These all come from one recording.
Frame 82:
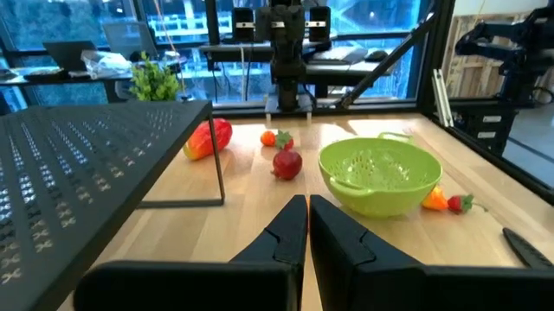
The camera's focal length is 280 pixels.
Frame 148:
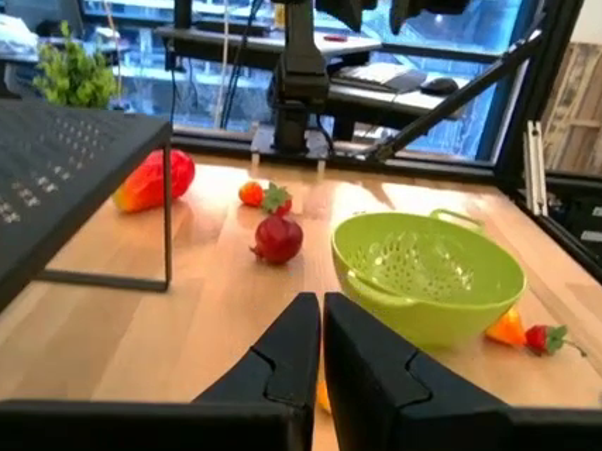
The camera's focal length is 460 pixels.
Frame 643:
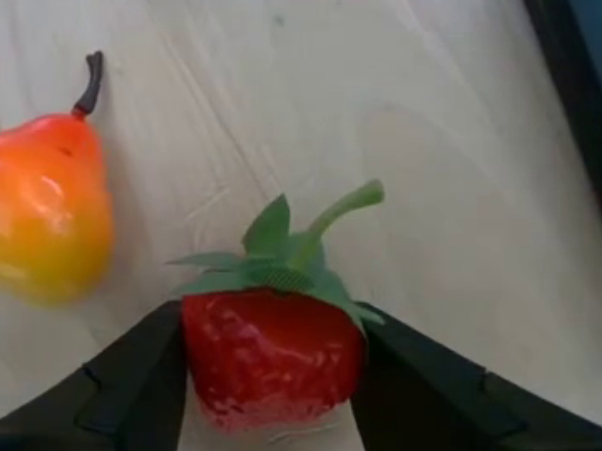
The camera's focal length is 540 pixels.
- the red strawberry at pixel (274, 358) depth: 3.3 inches.
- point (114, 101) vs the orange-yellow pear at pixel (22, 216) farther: Point (114, 101).
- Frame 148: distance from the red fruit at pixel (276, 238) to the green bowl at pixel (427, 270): 5.6 inches.
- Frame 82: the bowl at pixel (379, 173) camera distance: 15.4 inches.
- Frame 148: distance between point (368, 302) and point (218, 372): 4.6 inches.
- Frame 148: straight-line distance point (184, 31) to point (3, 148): 42.1 inches.
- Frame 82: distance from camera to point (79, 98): 112.3 inches.
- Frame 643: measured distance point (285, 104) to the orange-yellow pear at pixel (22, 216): 2.2 inches.
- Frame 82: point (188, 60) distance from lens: 132.5 inches.
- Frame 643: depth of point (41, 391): 4.1 inches.
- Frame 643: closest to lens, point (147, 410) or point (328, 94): Point (147, 410).
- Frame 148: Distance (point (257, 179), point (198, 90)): 97.5 inches.
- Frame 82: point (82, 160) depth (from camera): 8.1 inches.
